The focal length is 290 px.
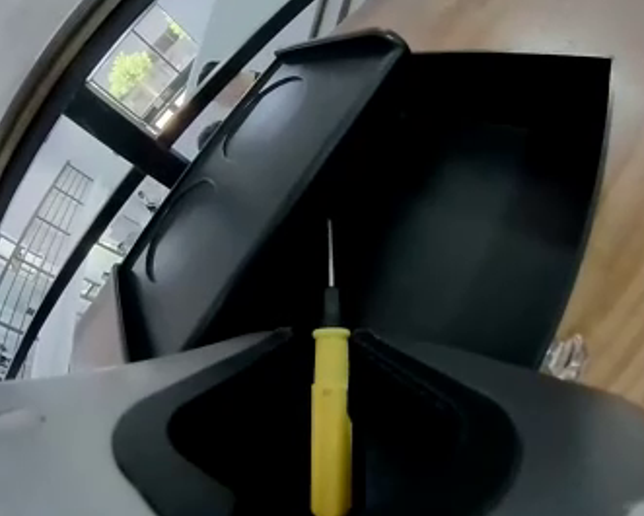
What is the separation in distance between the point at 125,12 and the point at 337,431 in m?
0.510

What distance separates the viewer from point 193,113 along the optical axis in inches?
17.19

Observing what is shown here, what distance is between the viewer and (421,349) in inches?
3.38

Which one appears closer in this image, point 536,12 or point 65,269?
point 536,12

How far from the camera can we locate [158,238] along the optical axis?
0.709ft

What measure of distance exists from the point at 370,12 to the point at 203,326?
1.442 feet

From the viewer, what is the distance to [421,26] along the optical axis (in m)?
0.245

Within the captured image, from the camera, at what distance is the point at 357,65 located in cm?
15.5

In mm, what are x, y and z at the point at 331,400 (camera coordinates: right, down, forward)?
(3, 50, 103)

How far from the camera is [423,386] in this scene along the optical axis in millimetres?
73

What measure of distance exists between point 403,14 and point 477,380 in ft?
1.262

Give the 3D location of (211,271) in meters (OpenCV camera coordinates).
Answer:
(-0.059, 0.008, 0.154)

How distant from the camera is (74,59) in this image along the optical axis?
28.3cm

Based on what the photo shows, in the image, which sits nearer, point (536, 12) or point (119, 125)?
point (536, 12)

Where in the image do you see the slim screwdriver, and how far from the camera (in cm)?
[329, 417], 10.1 cm

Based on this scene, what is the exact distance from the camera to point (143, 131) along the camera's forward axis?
1.348 feet

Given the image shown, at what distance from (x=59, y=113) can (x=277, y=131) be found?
418 millimetres

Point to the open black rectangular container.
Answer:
[524, 185]

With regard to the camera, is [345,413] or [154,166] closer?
[345,413]
